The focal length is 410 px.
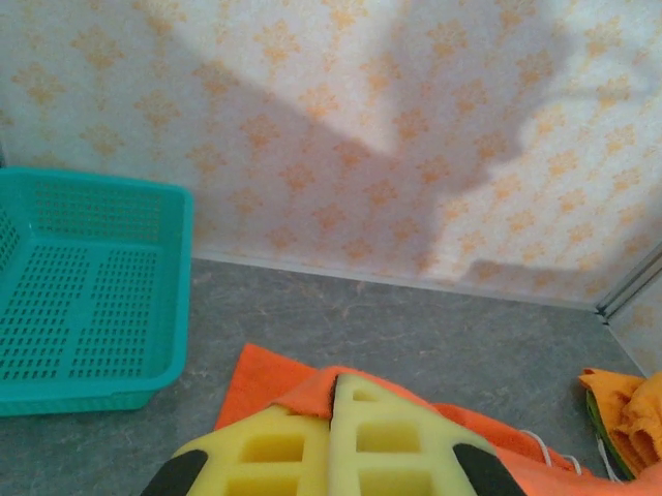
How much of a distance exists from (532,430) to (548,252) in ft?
1.223

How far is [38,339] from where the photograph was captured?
1.611ft

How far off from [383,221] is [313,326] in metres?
0.225

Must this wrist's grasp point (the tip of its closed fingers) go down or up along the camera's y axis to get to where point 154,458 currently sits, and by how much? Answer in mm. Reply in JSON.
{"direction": "down", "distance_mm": 189}

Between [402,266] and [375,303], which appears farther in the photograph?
[402,266]

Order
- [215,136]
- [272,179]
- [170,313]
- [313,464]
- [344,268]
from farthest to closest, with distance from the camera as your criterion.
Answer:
[344,268], [272,179], [215,136], [170,313], [313,464]

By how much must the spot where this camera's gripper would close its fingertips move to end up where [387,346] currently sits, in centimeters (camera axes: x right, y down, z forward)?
(9.6, 12.0, 55.1)

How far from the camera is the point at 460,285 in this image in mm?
834

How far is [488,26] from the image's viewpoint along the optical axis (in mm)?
531

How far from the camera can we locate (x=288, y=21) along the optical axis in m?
0.503

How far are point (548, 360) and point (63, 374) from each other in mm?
755

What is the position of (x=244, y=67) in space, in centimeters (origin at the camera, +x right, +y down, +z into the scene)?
(-10.7, -23.9, 53.3)

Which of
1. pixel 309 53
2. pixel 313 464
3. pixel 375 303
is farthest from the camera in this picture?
pixel 375 303

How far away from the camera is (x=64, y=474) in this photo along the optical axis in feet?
1.306

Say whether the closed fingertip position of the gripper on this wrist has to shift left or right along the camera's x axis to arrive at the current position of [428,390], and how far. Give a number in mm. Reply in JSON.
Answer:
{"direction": "right", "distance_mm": 151}

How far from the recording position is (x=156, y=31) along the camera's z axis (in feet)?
1.621

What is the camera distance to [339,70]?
0.548 m

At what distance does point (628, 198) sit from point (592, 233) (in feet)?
0.281

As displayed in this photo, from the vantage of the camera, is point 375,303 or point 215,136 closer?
point 215,136

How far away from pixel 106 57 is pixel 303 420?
22.79 inches

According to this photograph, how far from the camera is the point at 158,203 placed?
62.2cm

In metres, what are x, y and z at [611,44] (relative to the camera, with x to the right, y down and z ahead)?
(0.399, -0.285, 0.563)

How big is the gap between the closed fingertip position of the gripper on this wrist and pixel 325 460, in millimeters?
32

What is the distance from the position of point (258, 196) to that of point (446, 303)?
0.402m

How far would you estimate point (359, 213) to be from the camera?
704 mm

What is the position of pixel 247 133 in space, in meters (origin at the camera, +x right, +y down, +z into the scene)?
(-0.114, -0.168, 0.591)
